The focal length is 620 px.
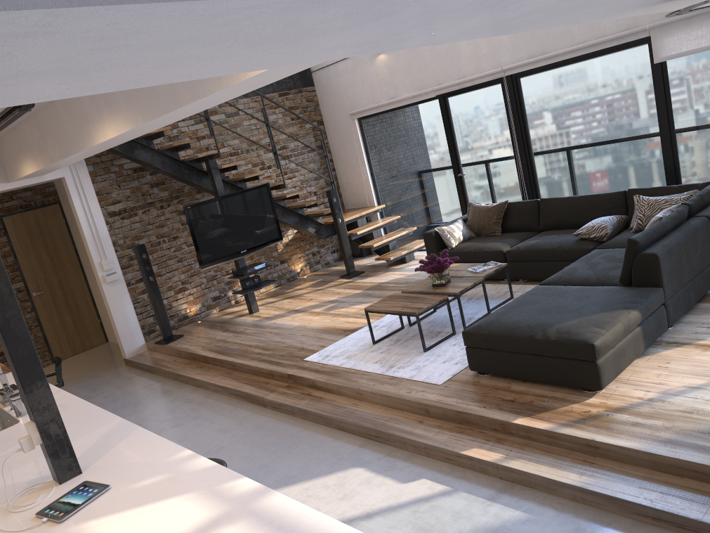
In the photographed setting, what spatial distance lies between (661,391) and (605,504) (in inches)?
36.4

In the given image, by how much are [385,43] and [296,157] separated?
649 centimetres

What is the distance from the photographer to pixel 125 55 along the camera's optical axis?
1006 mm

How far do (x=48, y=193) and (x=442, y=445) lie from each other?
23.3 feet

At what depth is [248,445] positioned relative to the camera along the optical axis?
4688mm

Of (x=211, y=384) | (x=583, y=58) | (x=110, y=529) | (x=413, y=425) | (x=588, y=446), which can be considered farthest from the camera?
(x=583, y=58)

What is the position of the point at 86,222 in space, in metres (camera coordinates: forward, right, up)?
(7.26, -3.13, 0.51)

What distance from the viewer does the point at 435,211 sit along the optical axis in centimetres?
860

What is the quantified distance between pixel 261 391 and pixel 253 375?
0.49 metres

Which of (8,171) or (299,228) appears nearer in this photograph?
(8,171)

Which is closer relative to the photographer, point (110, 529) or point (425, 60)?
point (110, 529)

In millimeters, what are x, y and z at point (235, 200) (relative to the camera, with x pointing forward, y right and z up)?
(7465, -1430, 786)

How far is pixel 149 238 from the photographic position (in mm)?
7745

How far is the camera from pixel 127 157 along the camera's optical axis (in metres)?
7.15

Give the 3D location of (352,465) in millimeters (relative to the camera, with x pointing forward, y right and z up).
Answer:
(4031, -14, -1295)

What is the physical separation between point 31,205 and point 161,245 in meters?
2.13

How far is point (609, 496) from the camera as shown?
2.99 m

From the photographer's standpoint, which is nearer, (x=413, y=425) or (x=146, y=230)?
(x=413, y=425)

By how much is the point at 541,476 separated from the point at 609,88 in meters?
4.58

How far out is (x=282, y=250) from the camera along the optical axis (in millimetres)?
9069

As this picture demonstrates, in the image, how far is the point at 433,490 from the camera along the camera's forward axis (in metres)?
3.55

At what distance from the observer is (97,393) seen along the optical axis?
6.85 meters

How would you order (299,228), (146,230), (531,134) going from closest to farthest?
1. (531,134)
2. (146,230)
3. (299,228)
